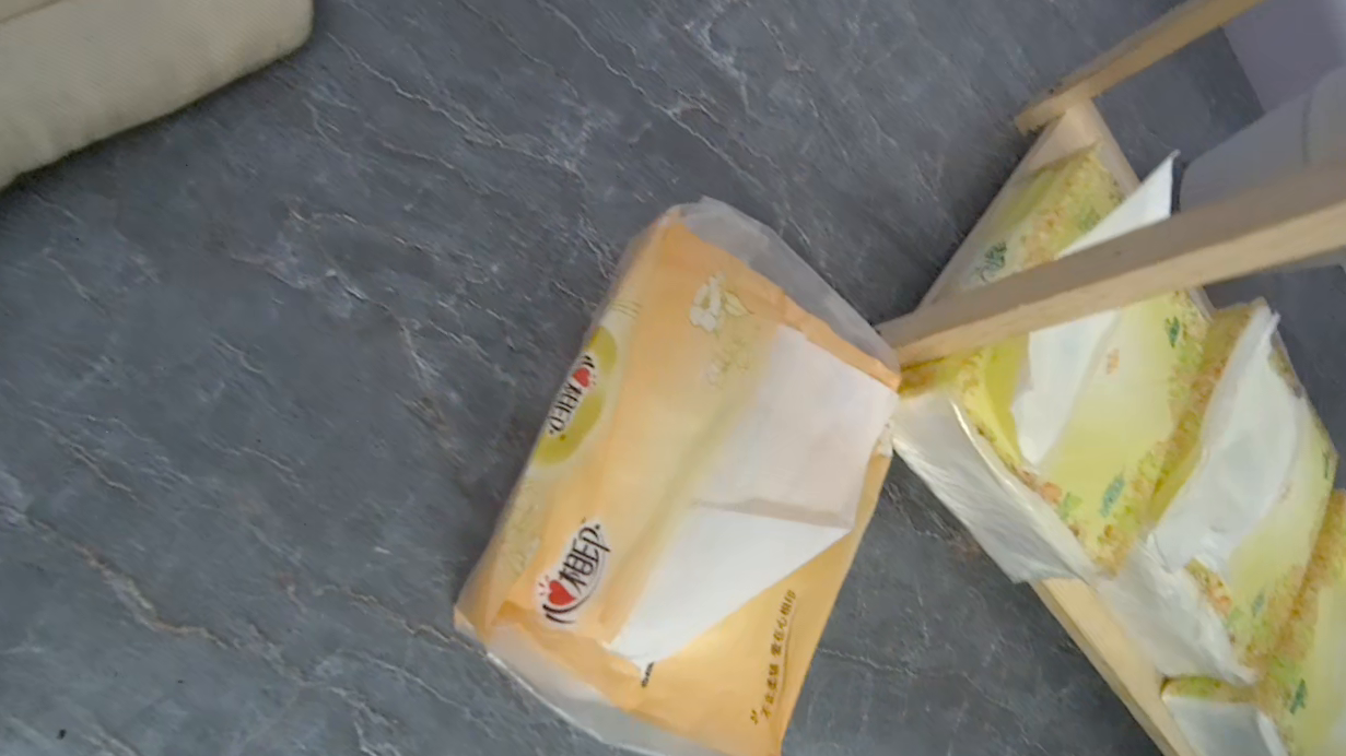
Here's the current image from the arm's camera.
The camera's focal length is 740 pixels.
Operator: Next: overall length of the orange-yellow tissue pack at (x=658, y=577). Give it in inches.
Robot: 6
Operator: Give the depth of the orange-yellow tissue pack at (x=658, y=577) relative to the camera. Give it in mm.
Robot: 210
